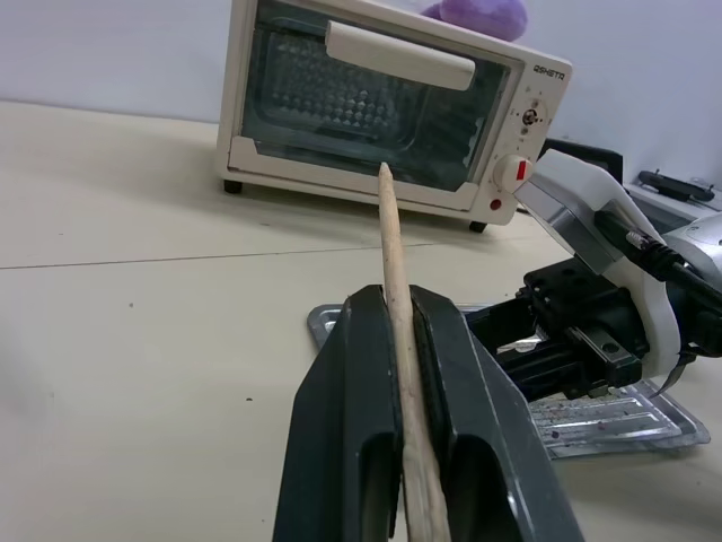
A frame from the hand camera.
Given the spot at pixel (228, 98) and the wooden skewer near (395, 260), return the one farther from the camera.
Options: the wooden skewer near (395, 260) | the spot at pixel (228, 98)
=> the spot at pixel (228, 98)
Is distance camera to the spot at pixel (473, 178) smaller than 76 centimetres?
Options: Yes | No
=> Yes
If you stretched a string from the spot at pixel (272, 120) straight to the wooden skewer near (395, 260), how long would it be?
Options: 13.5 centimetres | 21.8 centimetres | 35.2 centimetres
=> 35.2 centimetres
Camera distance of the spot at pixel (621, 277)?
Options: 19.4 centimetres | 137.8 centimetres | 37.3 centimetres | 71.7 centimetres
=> 19.4 centimetres
